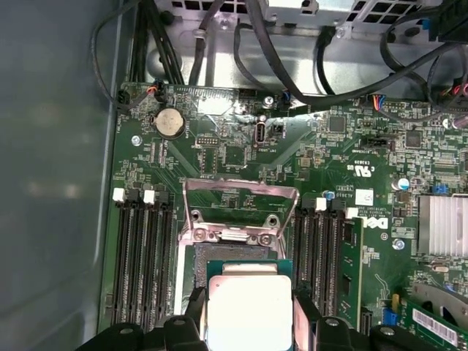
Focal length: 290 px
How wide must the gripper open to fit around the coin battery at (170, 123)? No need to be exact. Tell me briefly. That'd be about 0.02 metres.
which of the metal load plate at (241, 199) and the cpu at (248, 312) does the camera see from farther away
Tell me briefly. The farther one is the metal load plate.
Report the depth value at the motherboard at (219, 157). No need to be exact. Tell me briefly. Close to 0.21 metres.
